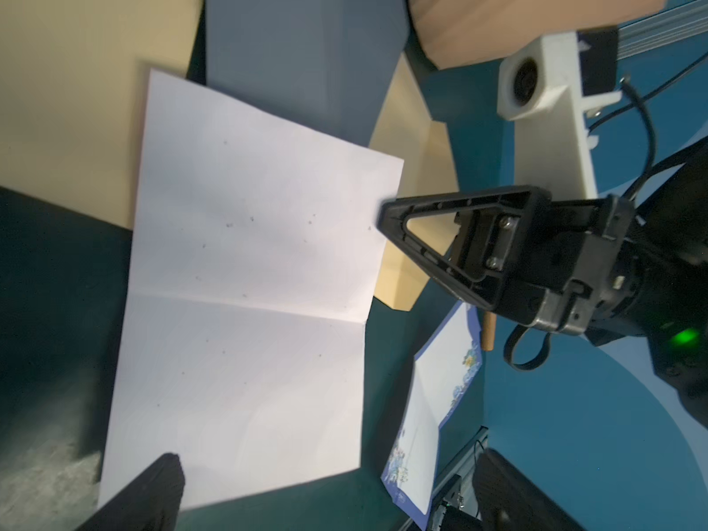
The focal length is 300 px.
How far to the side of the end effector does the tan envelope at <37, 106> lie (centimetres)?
Left 10.2 cm
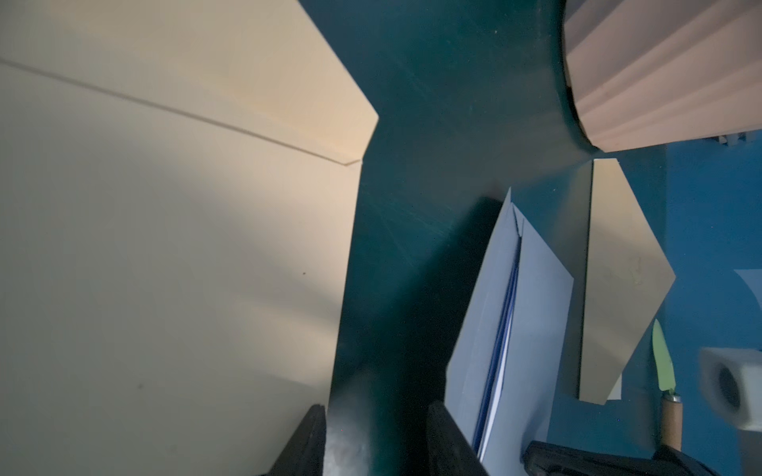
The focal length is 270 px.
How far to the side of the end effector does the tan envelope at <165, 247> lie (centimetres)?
Left 5.7 cm
